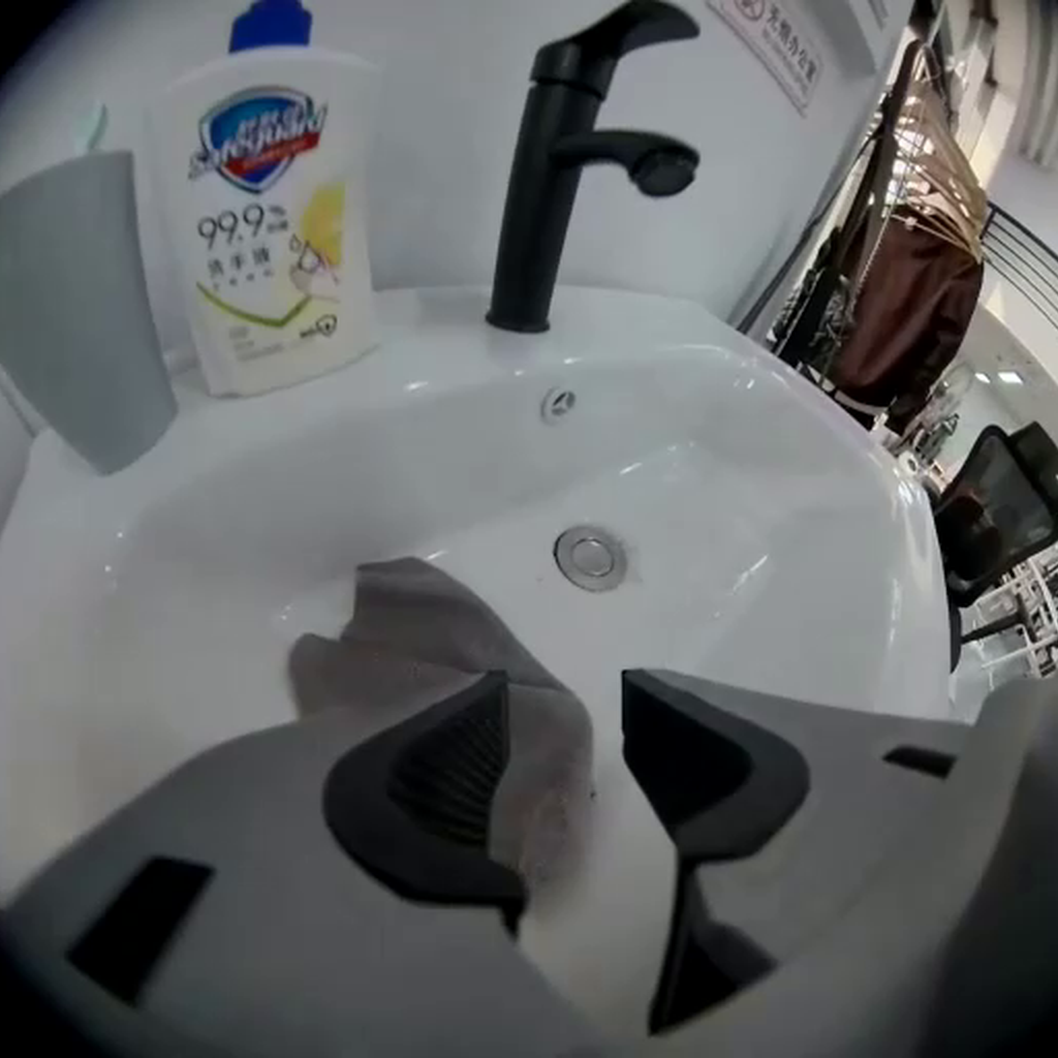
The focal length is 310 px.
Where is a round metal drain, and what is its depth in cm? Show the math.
Location: (589, 554)
Endpoints: (556, 557), (625, 557)
Apparent span = 625 - 556 = 69 px
Actual span ~ 5.7 cm
Distance = focal length * actual span / apparent span = 310 * 5.7 / 69 = 25.6 cm
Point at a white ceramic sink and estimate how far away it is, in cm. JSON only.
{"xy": [796, 515], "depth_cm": 29.6}
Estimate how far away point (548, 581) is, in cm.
22.1
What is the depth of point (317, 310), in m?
0.095
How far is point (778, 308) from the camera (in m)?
0.465
